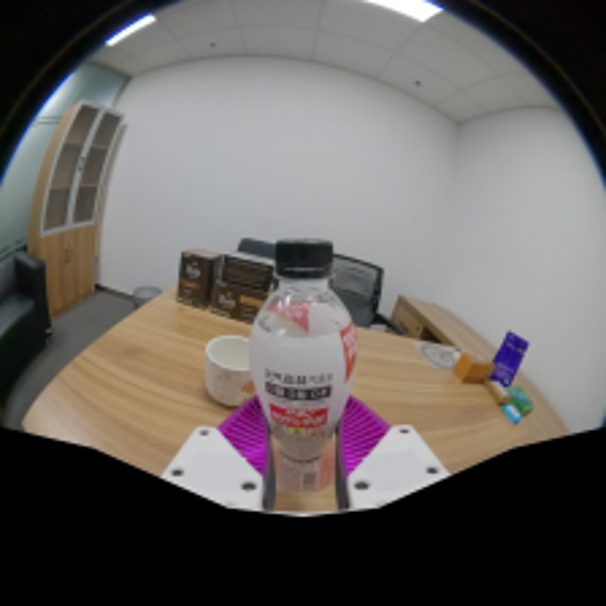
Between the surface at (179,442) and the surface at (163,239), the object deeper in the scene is the surface at (163,239).
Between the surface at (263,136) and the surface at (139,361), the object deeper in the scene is the surface at (263,136).
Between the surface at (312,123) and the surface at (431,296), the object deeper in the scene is the surface at (431,296).
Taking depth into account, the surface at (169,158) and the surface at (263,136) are 0.84 meters apart.
